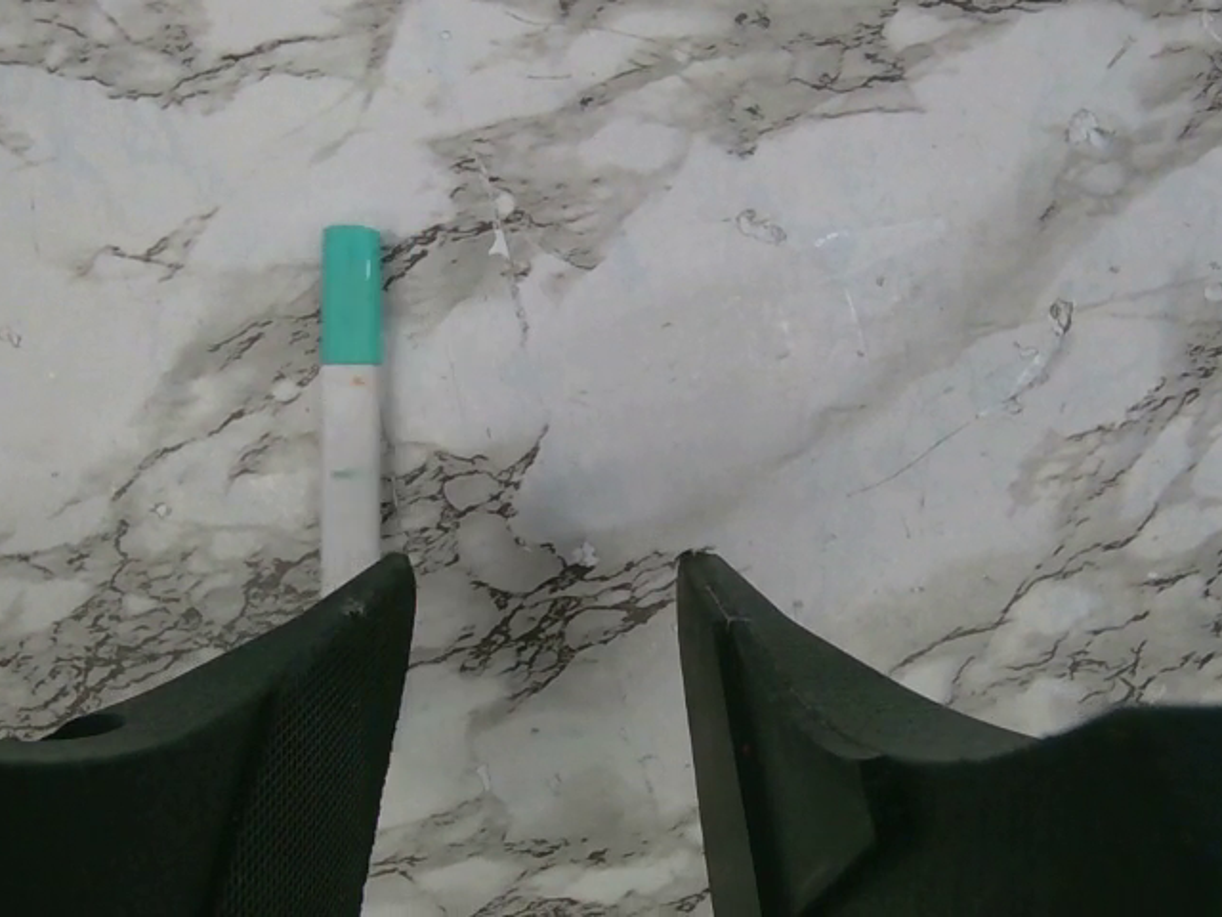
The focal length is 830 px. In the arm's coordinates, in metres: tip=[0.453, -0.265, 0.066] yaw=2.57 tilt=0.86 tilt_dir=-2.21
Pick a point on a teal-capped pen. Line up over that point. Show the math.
Teal-capped pen: at (348, 470)
Spot straight below the gripper: (537, 542)
Error right in the image ≈ -0.043 m
Error up in the image ≈ 0.017 m
Image right, in the arm's axes = (cos(yaw), sin(yaw)) = (cos(2.57), sin(2.57)) = (-0.841, 0.541)
Image up, in the arm's axes = (-sin(yaw), cos(yaw)) = (-0.541, -0.841)
Move = error right × image right + error up × image up = -0.043 × (-0.841, 0.541) + 0.017 × (-0.541, -0.841) = (0.027, -0.038) m
Goal = tip + move = (0.453, -0.265) + (0.027, -0.038) = (0.480, -0.303) m
Length of the move = √(0.027² + (-0.038)²) = 0.047 m
Lined up already (within 0.02 m)? 0.047 ≥ 0.02, so no
